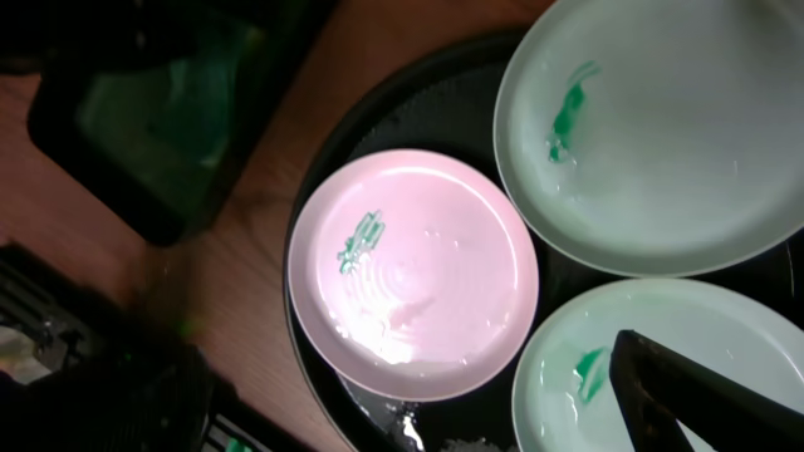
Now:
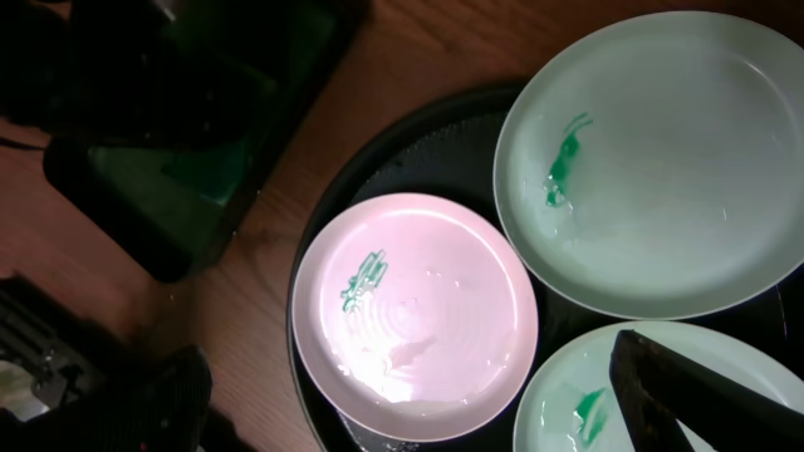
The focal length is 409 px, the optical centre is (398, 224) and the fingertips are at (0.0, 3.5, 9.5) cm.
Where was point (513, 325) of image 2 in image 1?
[513, 285]
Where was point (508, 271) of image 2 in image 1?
[508, 230]
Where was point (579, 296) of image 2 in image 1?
[581, 255]
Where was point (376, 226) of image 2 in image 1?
[372, 185]
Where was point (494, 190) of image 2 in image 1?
[494, 145]
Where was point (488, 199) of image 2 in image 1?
[488, 154]
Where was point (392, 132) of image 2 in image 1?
[388, 86]
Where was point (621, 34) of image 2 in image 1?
out of view
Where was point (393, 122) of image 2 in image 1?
[389, 75]
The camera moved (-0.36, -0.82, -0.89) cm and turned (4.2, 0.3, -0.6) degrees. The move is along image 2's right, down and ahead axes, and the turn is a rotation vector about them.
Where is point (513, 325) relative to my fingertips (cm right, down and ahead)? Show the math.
Same point in image 1: (513, 285)
Lens distortion: small
With the camera's turn undone = (513, 285) rotated by (-4.2, -0.3, 0.6) degrees = (511, 317)
Shift in y = 317 - 325 = -8 px, too small to triangulate
Depth ≈ 30.1 cm
Right of the camera = (x - centre x) × depth / focal length = (513 - 398) × 30.1 / 409 = 8.5 cm
Down from the camera = (y - centre y) × depth / focal length = (325 - 224) × 30.1 / 409 = 7.4 cm
From the fingertips = (right, down, depth) - fingertips = (8.5, 7.4, 30.1) - (0.0, 3.5, 9.5) = (8.5, 3.9, 20.6) cm
Is that point where the fingertips would close? no
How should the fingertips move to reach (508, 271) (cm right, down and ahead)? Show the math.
Same point in image 1: (508, 230)
Lens distortion: small
With the camera's turn undone = (508, 230) rotated by (-4.2, -0.3, 0.6) degrees = (506, 261)
Shift in y = 261 - 271 = -10 px
Pixels from centre = 261 - 224 = 37 px
Depth = (focal length × move down - pixels from centre × move ahead) / shift = (409 × (-0.82) - 37 × (-0.89)) / (-10) = (-335.38 - (-32.93)) / (-10) = -302.45 / (-10) = 30.2 cm
Right of the camera = (x - centre x) × depth / focal length = (508 - 398) × 30.2 / 409 = 8.1 cm
Down from the camera = (y - centre y) × depth / focal length = (271 - 224) × 30.2 / 409 = 3.5 cm
From the fingertips = (right, down, depth) - fingertips = (8.1, 3.5, 30.2) - (0.0, 3.5, 9.5) = (8.1, 0.0, 20.7) cm
Is that point where the fingertips would close? no
